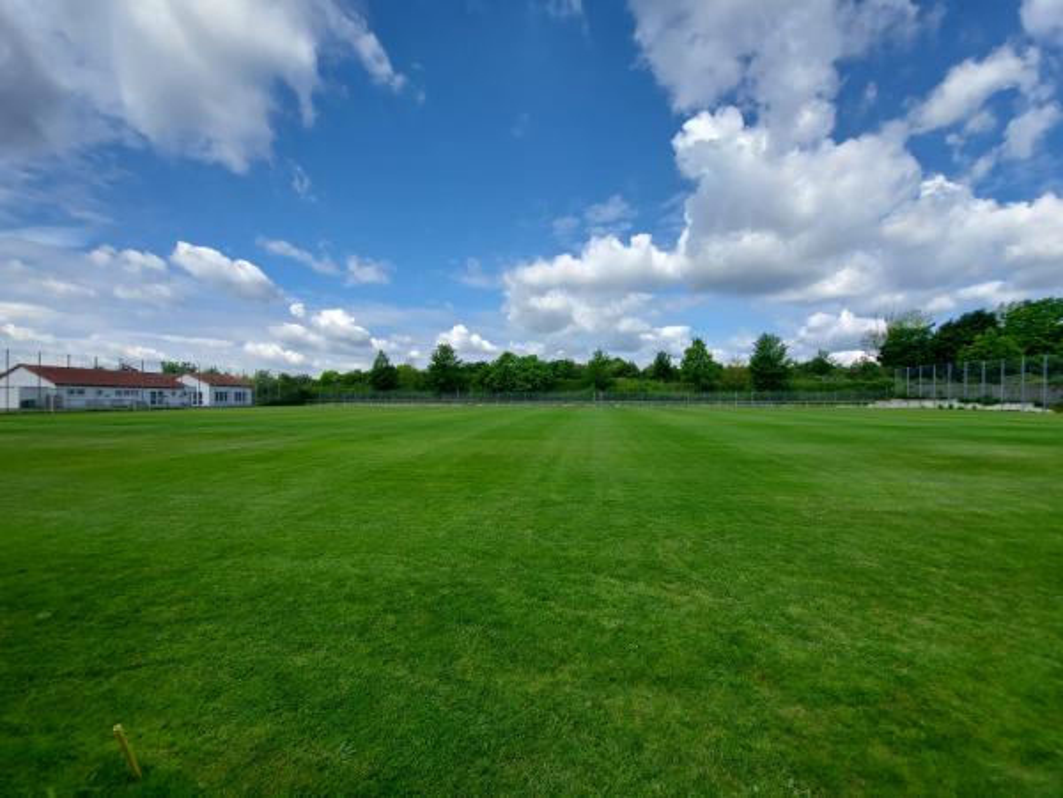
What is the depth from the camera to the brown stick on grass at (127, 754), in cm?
242.6
